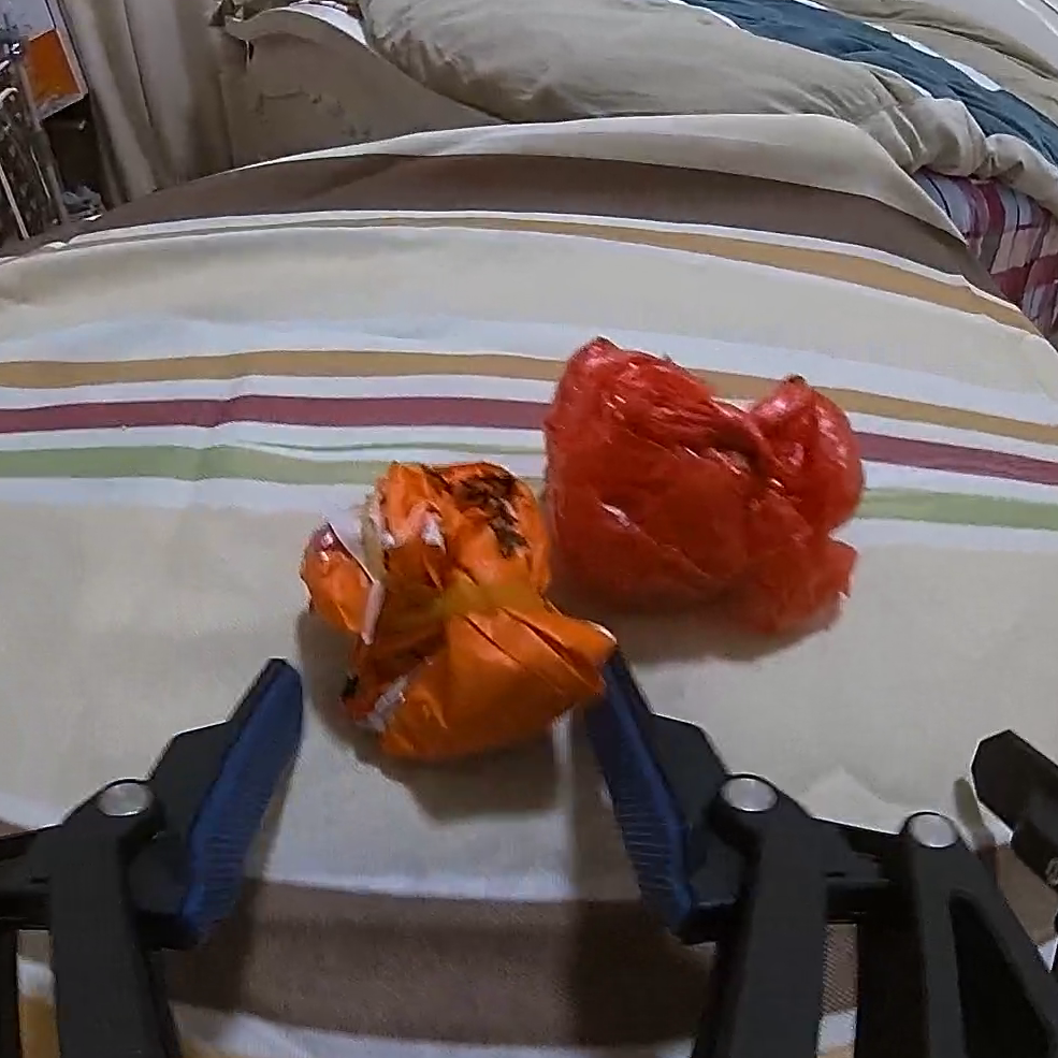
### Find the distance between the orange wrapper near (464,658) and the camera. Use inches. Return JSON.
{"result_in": 3.8}

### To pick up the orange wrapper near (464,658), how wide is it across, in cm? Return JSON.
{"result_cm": 3.8}

